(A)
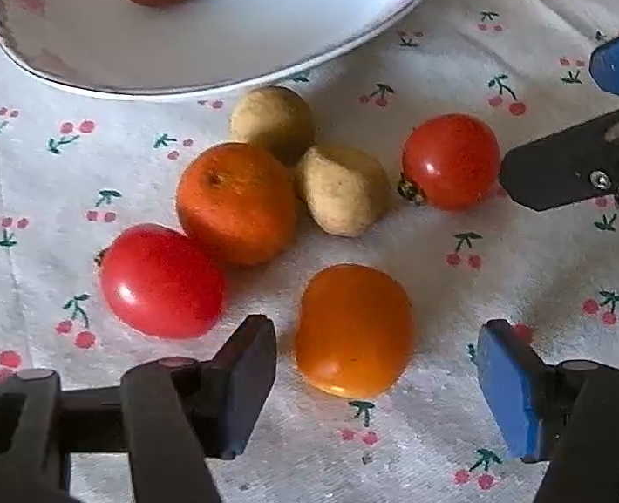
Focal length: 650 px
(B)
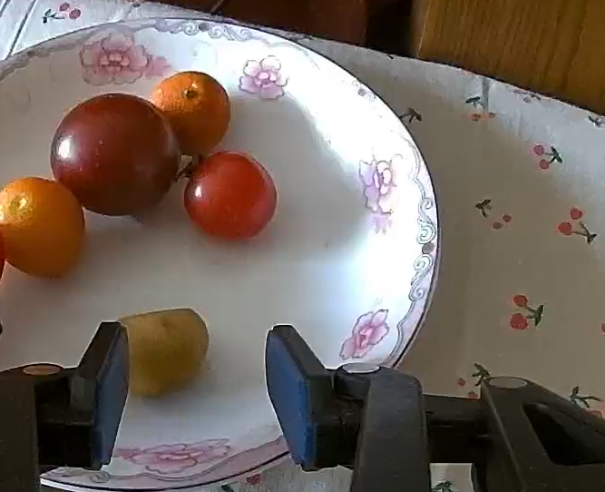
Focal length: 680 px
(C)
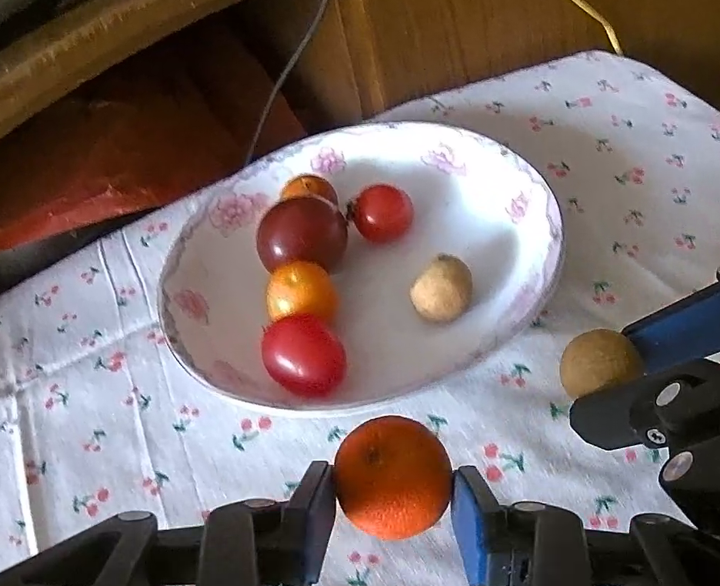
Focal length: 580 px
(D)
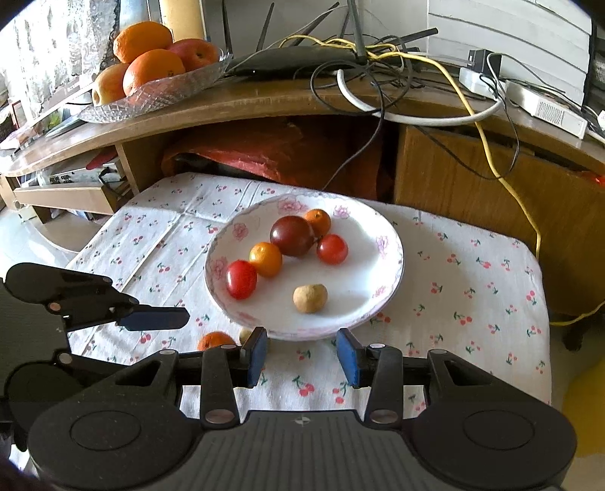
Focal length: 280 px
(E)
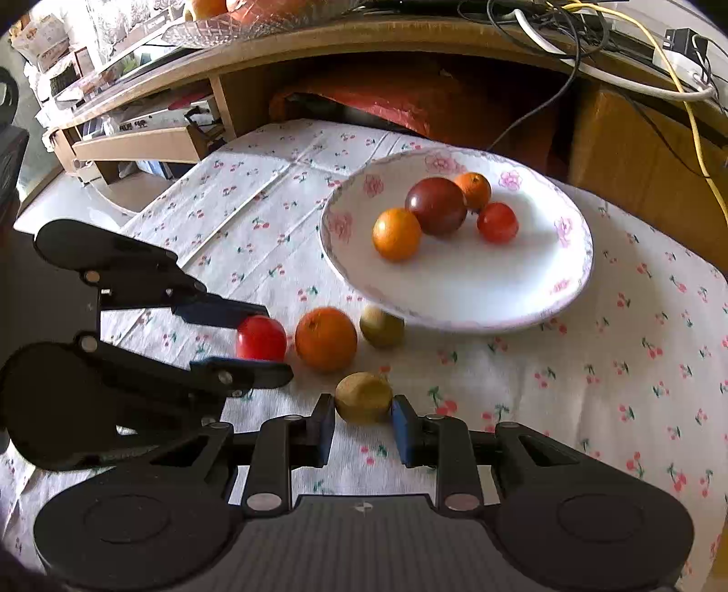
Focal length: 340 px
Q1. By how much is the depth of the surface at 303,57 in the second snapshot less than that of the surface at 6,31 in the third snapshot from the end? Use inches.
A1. 1.9

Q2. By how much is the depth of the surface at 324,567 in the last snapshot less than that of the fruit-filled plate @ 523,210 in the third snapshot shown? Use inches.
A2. 8.4

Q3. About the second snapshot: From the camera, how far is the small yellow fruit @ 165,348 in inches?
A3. 7.0

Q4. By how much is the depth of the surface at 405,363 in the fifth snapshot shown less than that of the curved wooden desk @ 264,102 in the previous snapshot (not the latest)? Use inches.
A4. 2.6

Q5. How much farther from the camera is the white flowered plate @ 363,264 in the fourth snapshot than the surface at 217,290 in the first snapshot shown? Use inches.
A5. 3.8

